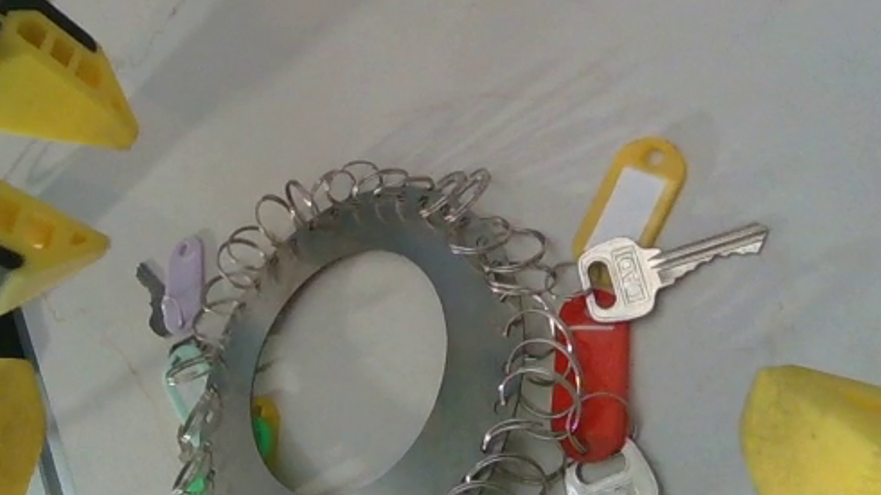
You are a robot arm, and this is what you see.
Q: What's the depth to the red-tag key seen at 596,371 in inches? Number only.
A: 7.9
Q: What's the depth to the yellow-tag key seen at 635,191 in inches? Number only.
A: 8.6
Q: Which direction and how far sideways to align the fingertips with the yellow-tag key seen at 635,191 in inches?
A: 3.0 right
Q: For alignment with the red-tag key seen at 596,371, what lateral step should the arm take in inches?
A: 2.3 right
